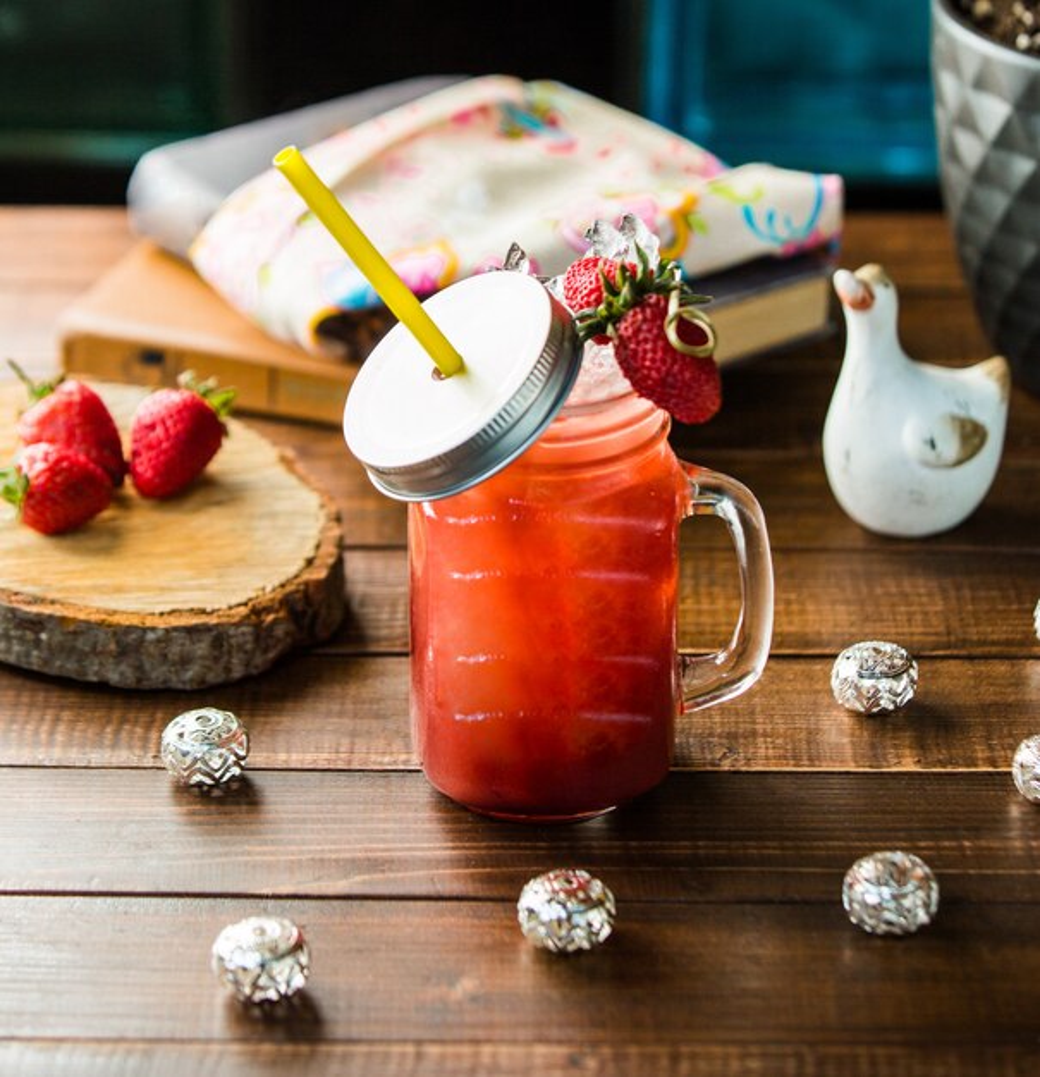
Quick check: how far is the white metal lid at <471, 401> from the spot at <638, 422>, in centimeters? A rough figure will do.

approx 6cm

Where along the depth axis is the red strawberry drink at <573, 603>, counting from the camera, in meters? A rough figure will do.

Looks like 0.78m.

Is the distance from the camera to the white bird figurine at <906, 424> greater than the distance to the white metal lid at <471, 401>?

yes

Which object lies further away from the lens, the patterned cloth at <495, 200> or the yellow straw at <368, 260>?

The patterned cloth sits farther back.

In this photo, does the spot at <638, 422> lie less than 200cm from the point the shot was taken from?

yes

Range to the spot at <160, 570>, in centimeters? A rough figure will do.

Looks like 91cm.

